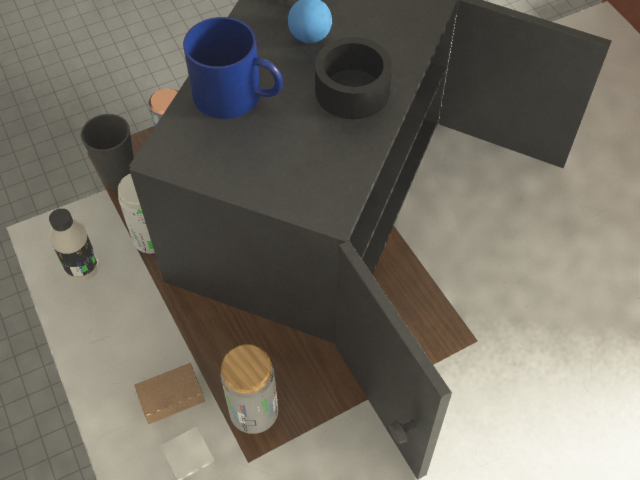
Prompt: How far into the scene is the bottle at (72, 246), counting from the camera (cm)? Digits only.
Response: 120.8

Prompt: I want to know how far the tile at (187, 453) is from the camera. Report lengths in cm. Digits only.
Response: 113.1

Prompt: Who's closer to the camera, the spot at pixel (388, 165) or the mug at (228, 82)?
Response: mug at (228, 82)

Prompt: What's the distance to the box at (169, 393) from the camera position (cm)? Digits only.
Response: 115.4

Prompt: what depth is the spot at pixel (163, 168) at
Report lengths in cm. Digits only.
Response: 105.7

Prompt: What depth would a depth sensor at the camera report for the spot at pixel (337, 343) (cm)? Digits only.
Response: 120.0

Prompt: Estimate how far from the lens the spot at pixel (219, 5) is. Report lengths in cm. Digits only.
Response: 282.1

Prompt: Is it the spot at pixel (226, 392) or the spot at pixel (399, 217) that's closer to the camera?
Response: spot at pixel (226, 392)

